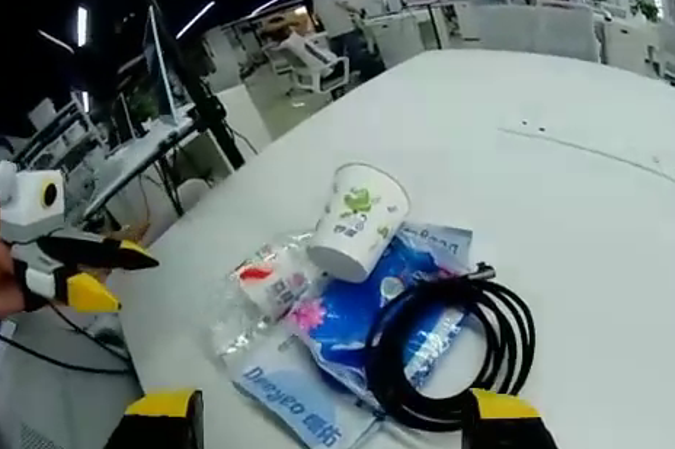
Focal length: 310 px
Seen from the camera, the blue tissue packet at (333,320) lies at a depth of 23.6 centimetres.
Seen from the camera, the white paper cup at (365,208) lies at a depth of 23.0 centimetres.
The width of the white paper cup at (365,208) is 5.7 centimetres.
